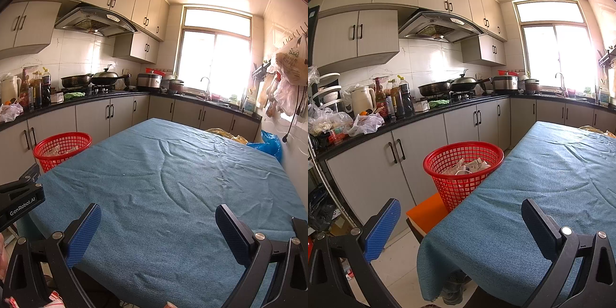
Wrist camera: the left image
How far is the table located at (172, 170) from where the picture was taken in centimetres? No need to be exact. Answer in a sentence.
The picture puts the table located at (172, 170) at a depth of 35 cm.
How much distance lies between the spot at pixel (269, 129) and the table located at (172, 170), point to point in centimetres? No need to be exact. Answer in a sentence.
The distance of the spot at pixel (269, 129) from the table located at (172, 170) is about 123 cm.
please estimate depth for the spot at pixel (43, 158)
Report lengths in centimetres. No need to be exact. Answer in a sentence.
The scene depth at the spot at pixel (43, 158) is 31 cm.
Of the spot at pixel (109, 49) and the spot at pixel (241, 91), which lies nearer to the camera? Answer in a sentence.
In the comparison between the spot at pixel (109, 49) and the spot at pixel (241, 91), the closer to the camera is the spot at pixel (109, 49).
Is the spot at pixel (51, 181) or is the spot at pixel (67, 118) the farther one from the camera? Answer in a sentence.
Of the two, the spot at pixel (51, 181) and the spot at pixel (67, 118), the farther is the spot at pixel (67, 118).
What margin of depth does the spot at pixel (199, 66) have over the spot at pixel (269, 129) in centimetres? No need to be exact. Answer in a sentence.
The range offset of the spot at pixel (199, 66) beyond the spot at pixel (269, 129) is 94 cm.
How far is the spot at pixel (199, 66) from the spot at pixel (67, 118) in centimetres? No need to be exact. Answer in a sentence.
The spot at pixel (199, 66) and the spot at pixel (67, 118) sit about 205 cm from each other.
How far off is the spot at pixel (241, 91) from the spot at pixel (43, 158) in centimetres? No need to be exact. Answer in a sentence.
The distance from the spot at pixel (43, 158) to the spot at pixel (241, 91) is 239 cm.
